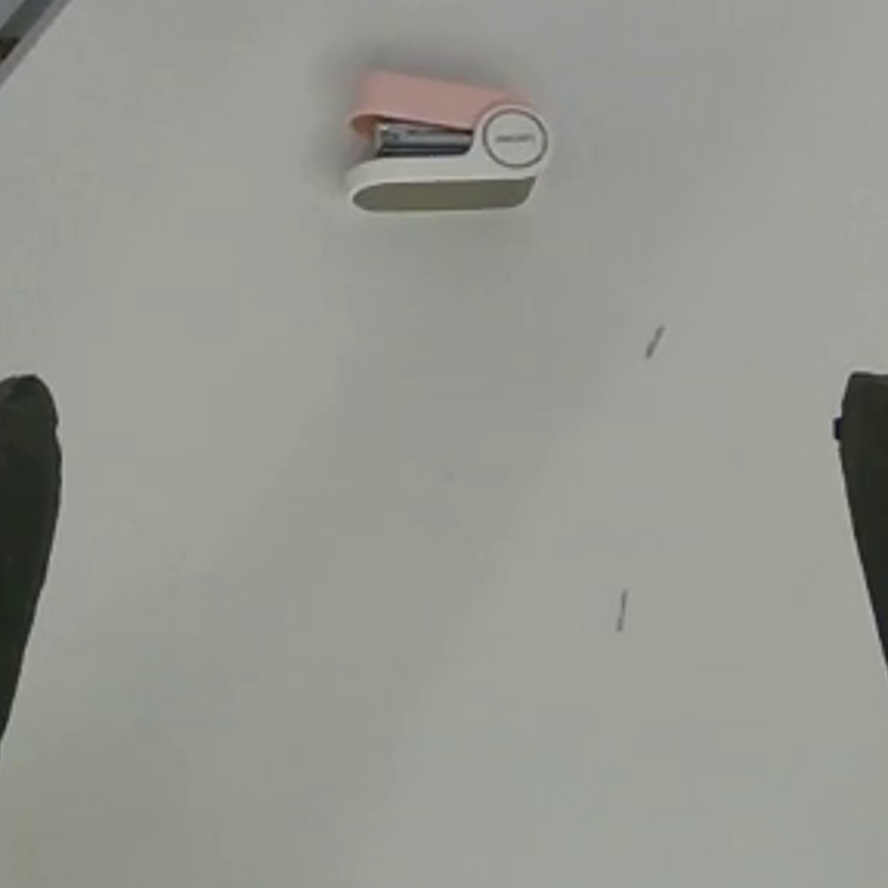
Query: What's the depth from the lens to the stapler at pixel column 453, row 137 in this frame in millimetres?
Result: 428 mm.
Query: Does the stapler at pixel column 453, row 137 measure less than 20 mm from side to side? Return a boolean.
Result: False
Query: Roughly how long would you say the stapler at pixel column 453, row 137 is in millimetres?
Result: 58 mm.
